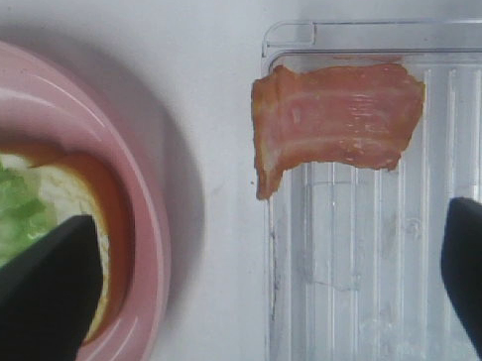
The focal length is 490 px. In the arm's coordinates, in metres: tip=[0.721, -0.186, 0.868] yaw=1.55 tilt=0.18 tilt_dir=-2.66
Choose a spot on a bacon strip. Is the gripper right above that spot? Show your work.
Bacon strip: pixel (346, 114)
Spot straight below the gripper: (271, 179)
Offset right in the image: about 0.032 m
Offset up in the image: about 0.009 m
Image right, in the arm's axes = (cos(yaw), sin(yaw)) = (cos(1.55), sin(1.55)) = (0.021, 1.000)
Image up, in the arm's axes = (-sin(yaw), cos(yaw)) = (-1.000, 0.021)
Move = offset right * image right + offset up * image up = 0.032 * (0.021, 1.000) + 0.009 * (-1.000, 0.021) = (-0.008, 0.032) m
Target = tip + move = (0.721, -0.186) + (-0.008, 0.032) = (0.713, -0.154) m
Distance to move = sqrt((-0.008)^2 + 0.032^2) = 0.033 m
Lined up (within 0.02 m)? 0.033 >= 0.02, so no
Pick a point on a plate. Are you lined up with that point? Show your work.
Plate: pixel (5, 92)
Spot straight below the gripper: (271, 179)
Offset right in the image: about -0.141 m
Offset up in the image: about 0.012 m
Image right, in the arm's axes = (cos(yaw), sin(yaw)) = (cos(1.55), sin(1.55)) = (0.021, 1.000)
Image up, in the arm's axes = (-sin(yaw), cos(yaw)) = (-1.000, 0.021)
Move = offset right * image right + offset up * image up = -0.141 * (0.021, 1.000) + 0.012 * (-1.000, 0.021) = (-0.015, -0.141) m
Target = tip + move = (0.721, -0.186) + (-0.015, -0.141) = (0.706, -0.327) m
Distance to move = sqrt((-0.015)^2 + (-0.141)^2) = 0.142 m
Lined up (within 0.02 m)? 0.142 >= 0.02, so no
